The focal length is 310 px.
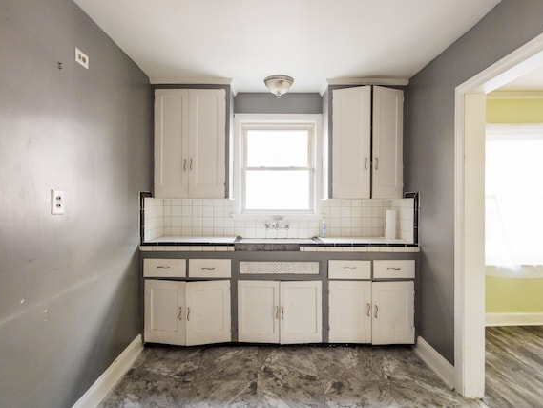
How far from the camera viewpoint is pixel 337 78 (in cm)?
292

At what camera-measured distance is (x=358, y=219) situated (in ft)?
11.0

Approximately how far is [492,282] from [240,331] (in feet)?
9.16

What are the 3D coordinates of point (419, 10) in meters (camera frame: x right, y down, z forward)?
(0.89, -1.17, 1.83)

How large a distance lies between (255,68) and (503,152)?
109 inches

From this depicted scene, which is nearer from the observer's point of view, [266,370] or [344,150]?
[266,370]

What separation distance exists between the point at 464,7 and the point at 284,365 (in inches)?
110

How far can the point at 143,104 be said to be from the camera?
9.31 feet

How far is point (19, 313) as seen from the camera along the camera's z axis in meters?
1.45

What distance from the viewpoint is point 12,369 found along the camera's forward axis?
1416mm

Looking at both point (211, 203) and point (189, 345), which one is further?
point (211, 203)

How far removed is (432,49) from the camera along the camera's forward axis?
2317 millimetres

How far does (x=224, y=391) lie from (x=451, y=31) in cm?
295

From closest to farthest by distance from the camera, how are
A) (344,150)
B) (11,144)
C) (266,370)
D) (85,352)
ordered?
(11,144) < (85,352) < (266,370) < (344,150)

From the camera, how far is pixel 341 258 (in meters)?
2.81

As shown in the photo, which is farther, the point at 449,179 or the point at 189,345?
the point at 189,345

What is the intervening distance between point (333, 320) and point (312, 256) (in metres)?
0.61

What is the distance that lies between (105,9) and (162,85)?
1.10m

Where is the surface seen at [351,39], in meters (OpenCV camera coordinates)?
(0.58, -1.18, 2.20)

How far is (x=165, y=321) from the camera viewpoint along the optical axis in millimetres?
2806

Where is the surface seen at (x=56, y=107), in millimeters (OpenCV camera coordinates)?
(-1159, -521, 1703)

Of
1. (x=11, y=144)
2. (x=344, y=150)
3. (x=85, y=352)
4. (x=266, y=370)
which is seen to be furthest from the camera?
(x=344, y=150)

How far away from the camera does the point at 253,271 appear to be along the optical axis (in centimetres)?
283
